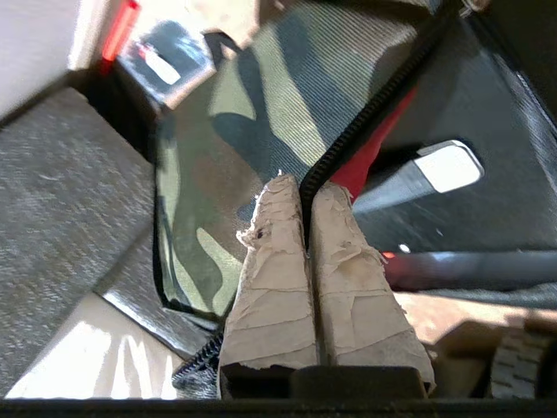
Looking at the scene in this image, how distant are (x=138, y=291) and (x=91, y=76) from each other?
1.289 feet

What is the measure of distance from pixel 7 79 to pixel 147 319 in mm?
417

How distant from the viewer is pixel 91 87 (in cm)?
66.5

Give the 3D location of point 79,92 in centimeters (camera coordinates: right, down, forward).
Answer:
(-35.3, -20.6, 64.8)

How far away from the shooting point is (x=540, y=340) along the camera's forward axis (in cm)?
51.1

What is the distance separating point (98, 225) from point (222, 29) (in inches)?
13.87

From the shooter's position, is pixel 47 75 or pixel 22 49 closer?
pixel 22 49

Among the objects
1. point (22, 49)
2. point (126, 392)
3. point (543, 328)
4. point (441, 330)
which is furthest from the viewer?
point (441, 330)

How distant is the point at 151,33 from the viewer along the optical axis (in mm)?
542

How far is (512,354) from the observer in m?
0.51

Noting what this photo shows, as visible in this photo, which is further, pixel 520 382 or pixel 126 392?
pixel 126 392

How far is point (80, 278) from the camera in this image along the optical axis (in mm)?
564

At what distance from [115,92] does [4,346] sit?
464mm

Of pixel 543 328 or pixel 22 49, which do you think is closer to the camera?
pixel 22 49

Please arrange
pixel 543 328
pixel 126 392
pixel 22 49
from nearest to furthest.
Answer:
1. pixel 22 49
2. pixel 543 328
3. pixel 126 392

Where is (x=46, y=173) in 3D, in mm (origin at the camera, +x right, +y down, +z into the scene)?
(-349, -53, 549)

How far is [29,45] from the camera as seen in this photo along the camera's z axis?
0.42 metres

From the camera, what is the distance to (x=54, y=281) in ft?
1.78

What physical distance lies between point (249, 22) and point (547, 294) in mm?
389

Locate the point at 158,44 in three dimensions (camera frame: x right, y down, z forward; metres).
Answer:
(-0.179, -0.243, 0.548)

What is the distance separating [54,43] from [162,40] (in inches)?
5.52

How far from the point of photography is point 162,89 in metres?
0.63

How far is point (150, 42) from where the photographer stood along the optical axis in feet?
1.81
